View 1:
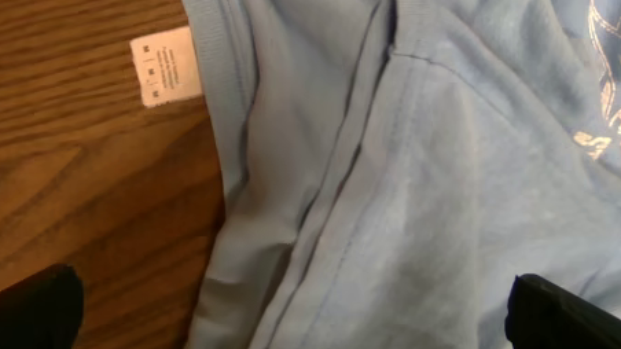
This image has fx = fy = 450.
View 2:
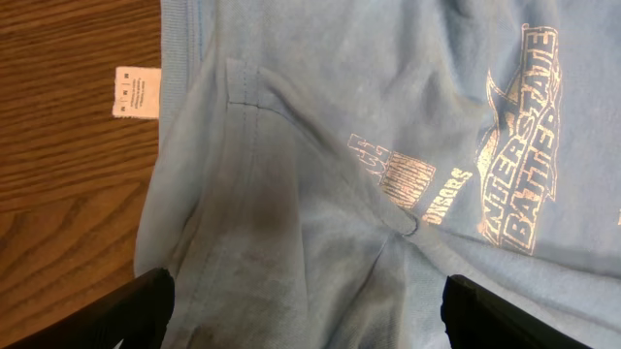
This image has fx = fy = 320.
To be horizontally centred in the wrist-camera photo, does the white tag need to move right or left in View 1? right
